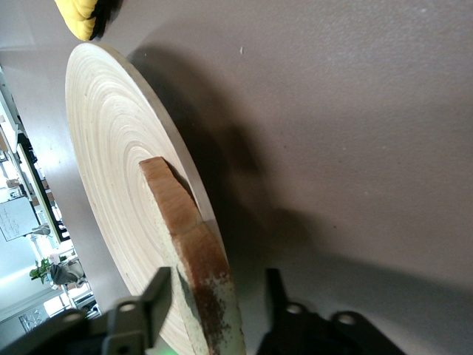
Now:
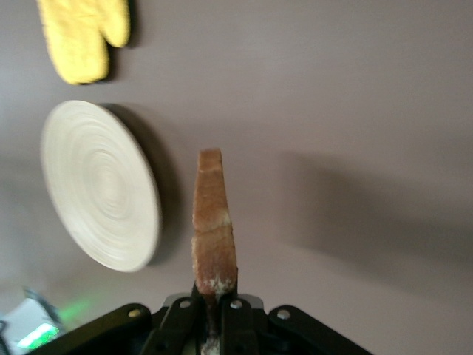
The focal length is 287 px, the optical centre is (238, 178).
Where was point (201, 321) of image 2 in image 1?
on the gripper
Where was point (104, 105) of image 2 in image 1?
[130, 57]
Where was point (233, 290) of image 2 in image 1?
on the gripper
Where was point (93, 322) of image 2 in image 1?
on the gripper
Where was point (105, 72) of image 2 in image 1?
out of view
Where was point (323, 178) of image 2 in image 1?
out of view
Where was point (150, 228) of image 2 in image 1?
hidden
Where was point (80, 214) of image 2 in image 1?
[130, 247]
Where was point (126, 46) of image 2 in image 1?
out of view
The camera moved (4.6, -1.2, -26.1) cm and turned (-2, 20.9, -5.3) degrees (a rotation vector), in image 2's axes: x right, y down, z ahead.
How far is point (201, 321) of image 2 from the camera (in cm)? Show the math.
Match in image 1: it moves with the camera, so can't triangulate
Estimated depth ≈ 12.2 cm
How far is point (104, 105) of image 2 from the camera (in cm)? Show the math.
Match in image 1: (130, 57)
Lens distortion: small
Corrected for the turn = (130, 57) rotated by (2, -20.9, 5.3) degrees = (-3, -4)
Parallax in y = -4 − 105 = -109 px
Pixels from centre = -4 − 178 = -182 px
Depth = (focal length × move down − pixels from centre × move ahead) / parallax = (287 × (-1.2) − (-182) × (-26.1)) / (-109) = (-344.4 − 4750.2) / (-109) = -5094.6 / (-109) = 46.7 cm
